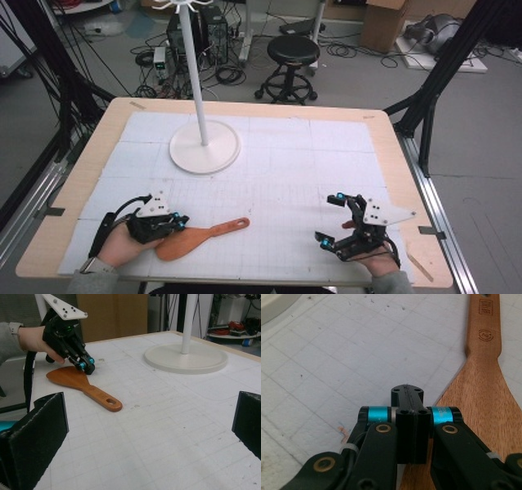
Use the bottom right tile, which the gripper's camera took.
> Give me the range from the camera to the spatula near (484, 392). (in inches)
4.2 in
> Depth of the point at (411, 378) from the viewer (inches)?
4.9 in
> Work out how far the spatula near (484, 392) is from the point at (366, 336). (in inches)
3.8 in
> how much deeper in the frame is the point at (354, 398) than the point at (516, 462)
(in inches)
2.5 in
